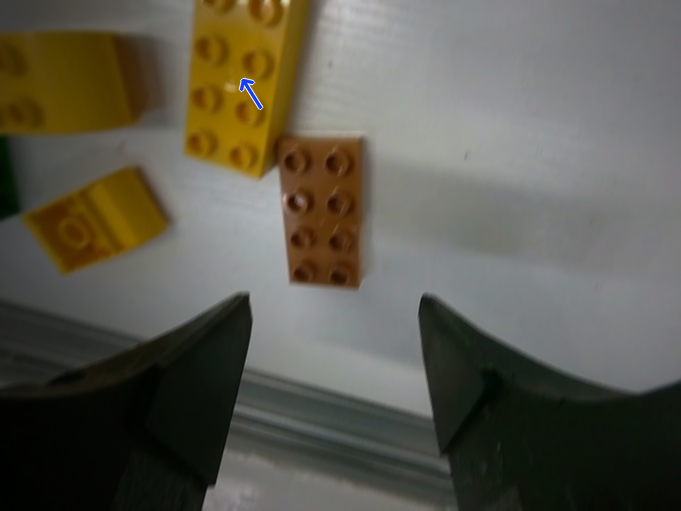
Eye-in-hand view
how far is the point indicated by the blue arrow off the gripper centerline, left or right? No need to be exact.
3 cm left to line up with the point indicated by the blue arrow.

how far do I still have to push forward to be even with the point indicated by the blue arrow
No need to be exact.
It's 5 cm.

